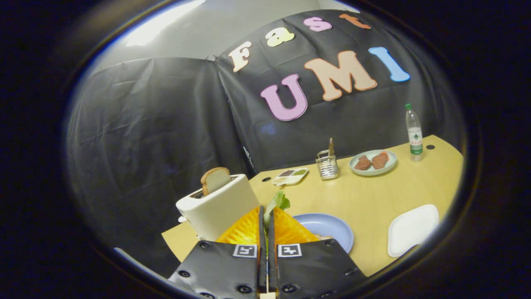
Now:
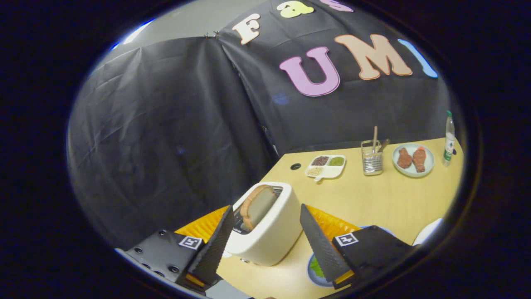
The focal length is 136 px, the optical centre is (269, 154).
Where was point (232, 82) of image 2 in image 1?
[222, 106]
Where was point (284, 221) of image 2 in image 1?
[232, 198]
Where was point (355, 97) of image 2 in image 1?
[321, 118]
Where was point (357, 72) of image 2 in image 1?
[321, 94]
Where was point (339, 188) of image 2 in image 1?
[296, 191]
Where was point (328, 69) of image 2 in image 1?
[298, 94]
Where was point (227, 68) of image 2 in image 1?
[219, 93]
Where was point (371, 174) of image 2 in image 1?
[327, 178]
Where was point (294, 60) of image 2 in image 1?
[272, 88]
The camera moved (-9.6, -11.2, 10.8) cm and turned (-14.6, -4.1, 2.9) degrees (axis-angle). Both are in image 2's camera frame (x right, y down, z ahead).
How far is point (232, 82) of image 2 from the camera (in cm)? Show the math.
In image 1: (222, 106)
Lens distortion: too large to triangulate
Estimated depth ≈ 75.2 cm
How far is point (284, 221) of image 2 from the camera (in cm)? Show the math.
In image 1: (232, 198)
Lens distortion: too large to triangulate
Estimated depth ≈ 24.7 cm
